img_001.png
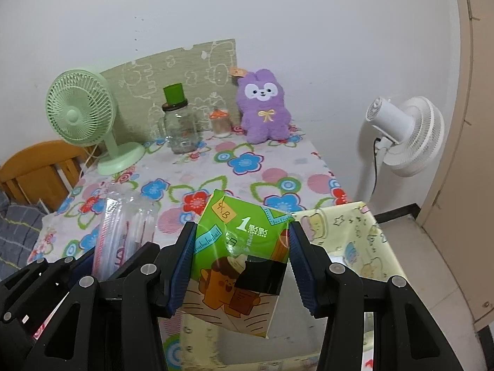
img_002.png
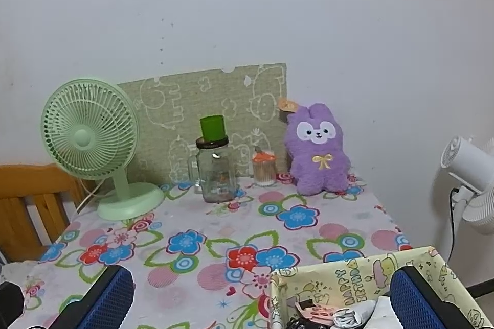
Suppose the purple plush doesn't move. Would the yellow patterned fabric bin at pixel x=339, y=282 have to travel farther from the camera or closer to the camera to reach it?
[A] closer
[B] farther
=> B
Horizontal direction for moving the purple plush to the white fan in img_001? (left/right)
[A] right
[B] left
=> A
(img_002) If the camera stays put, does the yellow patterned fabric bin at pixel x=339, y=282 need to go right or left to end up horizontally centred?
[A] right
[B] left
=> B
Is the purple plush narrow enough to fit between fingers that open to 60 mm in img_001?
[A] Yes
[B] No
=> B
